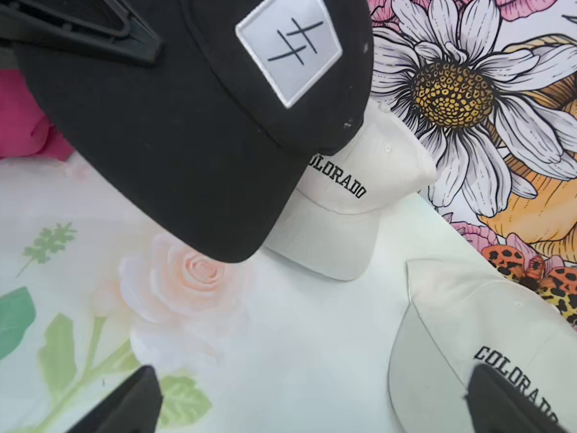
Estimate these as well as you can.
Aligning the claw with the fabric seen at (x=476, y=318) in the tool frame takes 6.3 inches right and 6.2 inches down.
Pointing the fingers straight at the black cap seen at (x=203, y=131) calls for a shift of 2.2 inches left and 1.7 inches up.
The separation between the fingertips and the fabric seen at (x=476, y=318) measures 11.2 inches.
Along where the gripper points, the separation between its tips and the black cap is 3.4 inches.
